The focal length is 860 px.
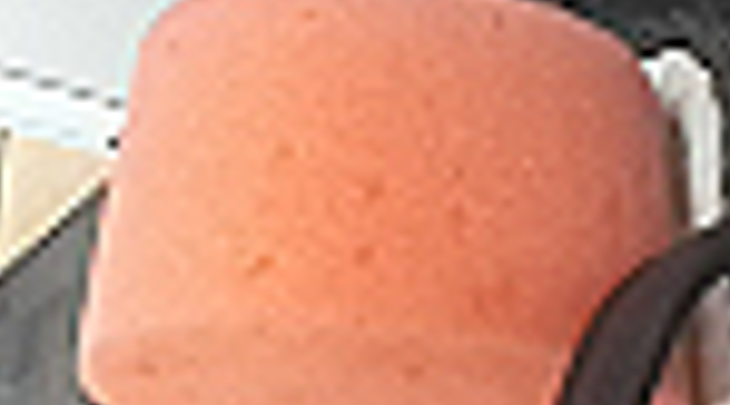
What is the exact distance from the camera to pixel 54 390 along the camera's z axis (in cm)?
234.7

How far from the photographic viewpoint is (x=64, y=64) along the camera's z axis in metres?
1.837

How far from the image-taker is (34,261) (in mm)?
2730

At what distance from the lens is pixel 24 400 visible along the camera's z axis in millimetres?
2514

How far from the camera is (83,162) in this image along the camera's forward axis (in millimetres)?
2701

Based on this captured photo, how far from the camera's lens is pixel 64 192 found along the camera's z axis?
2780 millimetres

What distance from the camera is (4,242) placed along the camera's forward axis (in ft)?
10.174
